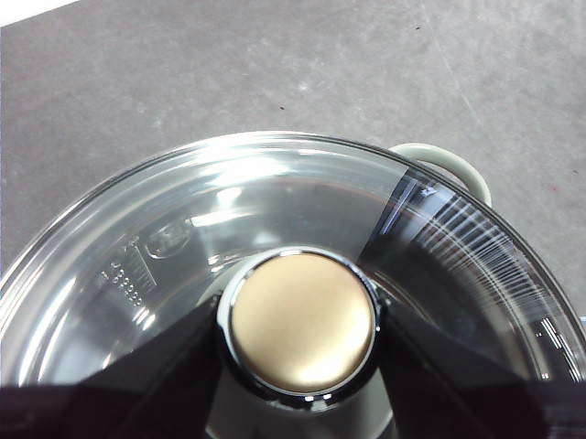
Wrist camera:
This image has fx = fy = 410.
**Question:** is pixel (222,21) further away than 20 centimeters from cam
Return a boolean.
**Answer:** True

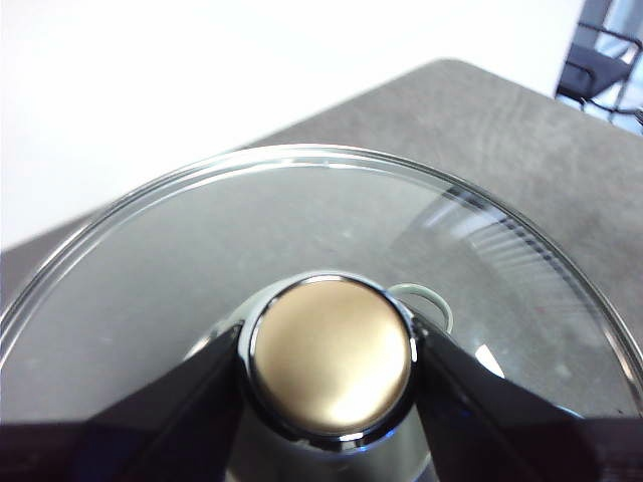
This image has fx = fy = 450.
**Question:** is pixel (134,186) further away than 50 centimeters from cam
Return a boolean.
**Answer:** True

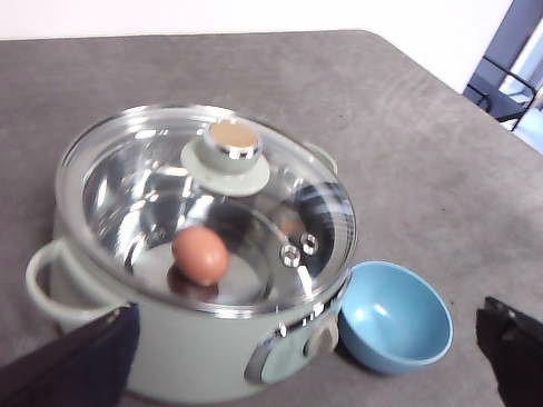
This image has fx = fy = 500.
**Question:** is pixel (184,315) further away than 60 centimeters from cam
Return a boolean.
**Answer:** False

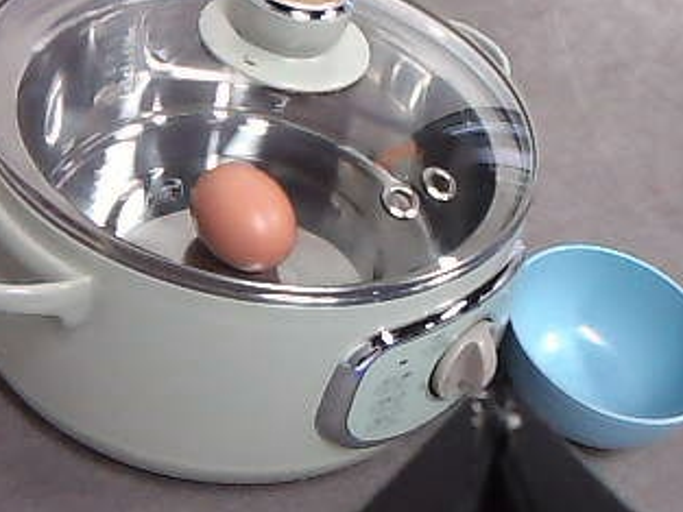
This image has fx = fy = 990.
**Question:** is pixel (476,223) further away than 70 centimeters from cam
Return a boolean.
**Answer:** False

